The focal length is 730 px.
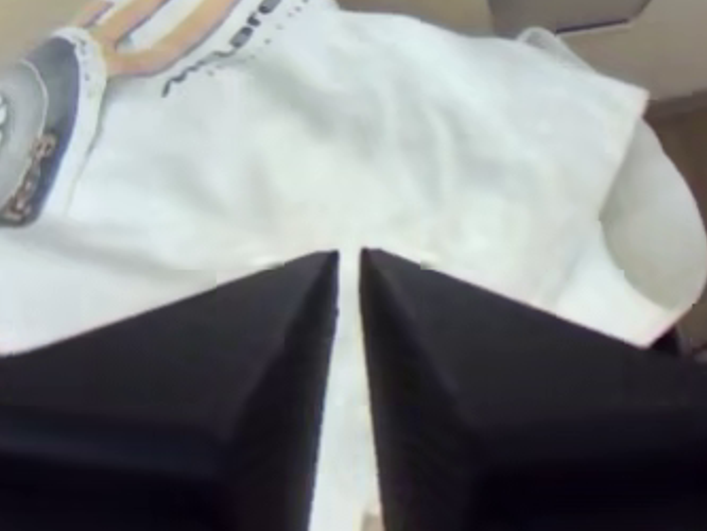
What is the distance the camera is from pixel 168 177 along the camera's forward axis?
11.79 inches

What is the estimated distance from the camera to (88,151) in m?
0.301

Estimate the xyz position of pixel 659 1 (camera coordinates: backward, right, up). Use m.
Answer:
(-0.747, 0.356, 0.288)

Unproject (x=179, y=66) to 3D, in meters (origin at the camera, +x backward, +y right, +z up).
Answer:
(-0.310, -0.078, 0.086)

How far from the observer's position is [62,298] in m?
0.292

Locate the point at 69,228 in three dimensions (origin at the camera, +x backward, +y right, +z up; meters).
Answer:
(-0.301, -0.123, 0.012)

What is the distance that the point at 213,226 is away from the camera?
29.8 centimetres

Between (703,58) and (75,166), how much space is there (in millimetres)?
961

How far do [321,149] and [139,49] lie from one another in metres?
0.098

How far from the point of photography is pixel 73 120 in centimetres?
30.1

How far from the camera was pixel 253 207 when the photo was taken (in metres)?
0.300

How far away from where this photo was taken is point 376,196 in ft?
0.984

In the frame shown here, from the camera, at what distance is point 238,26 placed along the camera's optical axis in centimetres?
31.5

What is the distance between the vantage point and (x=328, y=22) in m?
0.314
